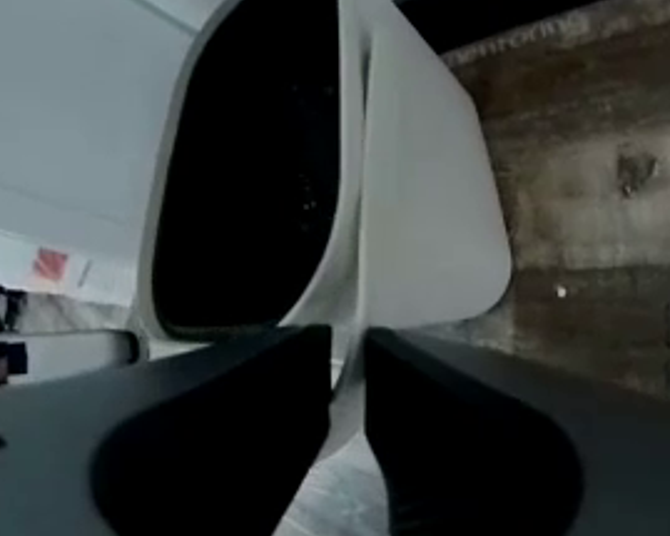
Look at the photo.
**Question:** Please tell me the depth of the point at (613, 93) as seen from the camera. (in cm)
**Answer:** 23.7 centimeters.

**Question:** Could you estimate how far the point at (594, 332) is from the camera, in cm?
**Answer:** 25.6 centimeters.

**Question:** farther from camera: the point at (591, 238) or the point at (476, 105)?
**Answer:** The point at (476, 105).

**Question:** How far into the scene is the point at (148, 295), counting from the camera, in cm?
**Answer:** 25.5 centimeters.

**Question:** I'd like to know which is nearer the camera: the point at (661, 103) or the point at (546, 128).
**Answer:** The point at (661, 103).

